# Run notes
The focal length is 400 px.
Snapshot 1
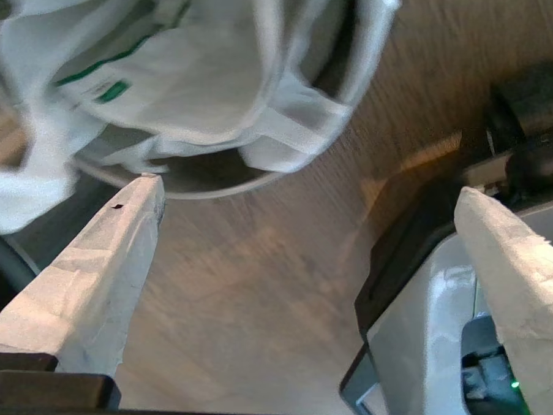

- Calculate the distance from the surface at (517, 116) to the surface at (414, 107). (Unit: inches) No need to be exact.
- Approx. 6 in.
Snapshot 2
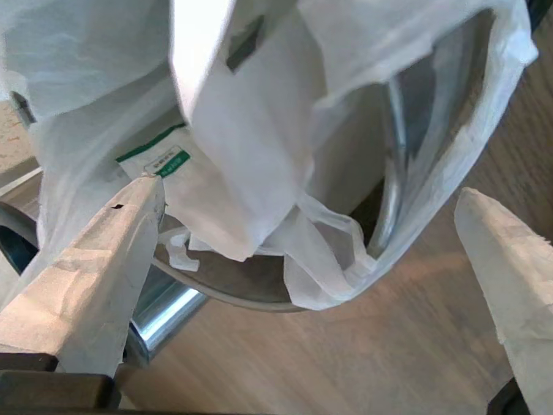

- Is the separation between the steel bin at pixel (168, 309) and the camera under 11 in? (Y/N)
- N.
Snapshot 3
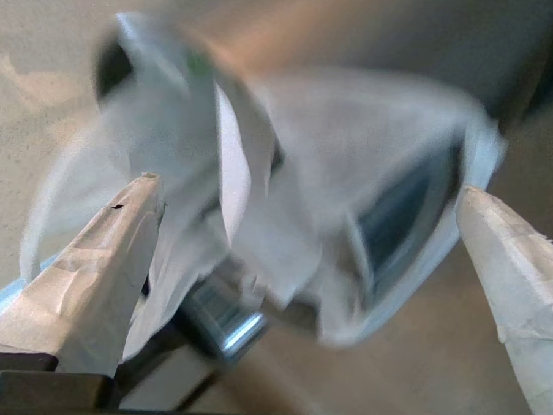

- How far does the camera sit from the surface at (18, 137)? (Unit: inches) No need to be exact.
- Approx. 19 in.
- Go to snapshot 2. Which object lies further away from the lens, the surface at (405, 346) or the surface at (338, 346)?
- The surface at (338, 346).
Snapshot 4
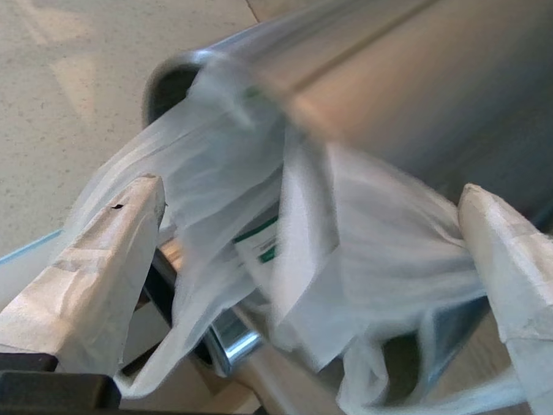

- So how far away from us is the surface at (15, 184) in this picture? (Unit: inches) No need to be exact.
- Approx. 16 in.
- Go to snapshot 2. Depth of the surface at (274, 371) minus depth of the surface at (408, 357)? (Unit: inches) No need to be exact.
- Approx. 13 in.
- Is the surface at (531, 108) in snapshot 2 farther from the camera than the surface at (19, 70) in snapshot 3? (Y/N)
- N.
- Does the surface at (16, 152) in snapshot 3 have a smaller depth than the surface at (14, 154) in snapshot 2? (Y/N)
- N.
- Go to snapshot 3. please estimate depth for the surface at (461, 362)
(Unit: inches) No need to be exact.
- Approx. 26 in.
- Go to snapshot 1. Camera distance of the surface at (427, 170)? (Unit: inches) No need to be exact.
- Approx. 22 in.
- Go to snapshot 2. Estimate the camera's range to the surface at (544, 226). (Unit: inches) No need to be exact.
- Approx. 17 in.
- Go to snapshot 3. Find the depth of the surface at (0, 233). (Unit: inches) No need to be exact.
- Approx. 17 in.
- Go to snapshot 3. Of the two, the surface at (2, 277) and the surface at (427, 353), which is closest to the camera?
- The surface at (2, 277).
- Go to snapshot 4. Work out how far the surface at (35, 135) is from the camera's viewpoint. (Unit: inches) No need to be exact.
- Approx. 17 in.
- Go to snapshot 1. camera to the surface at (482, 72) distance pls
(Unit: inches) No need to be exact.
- Approx. 19 in.
